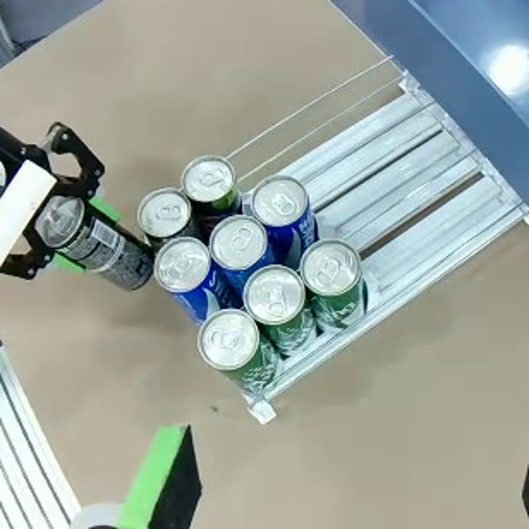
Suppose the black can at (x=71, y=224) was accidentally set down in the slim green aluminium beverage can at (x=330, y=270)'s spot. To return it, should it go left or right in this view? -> left
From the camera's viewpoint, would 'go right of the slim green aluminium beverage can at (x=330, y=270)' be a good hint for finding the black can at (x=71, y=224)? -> no
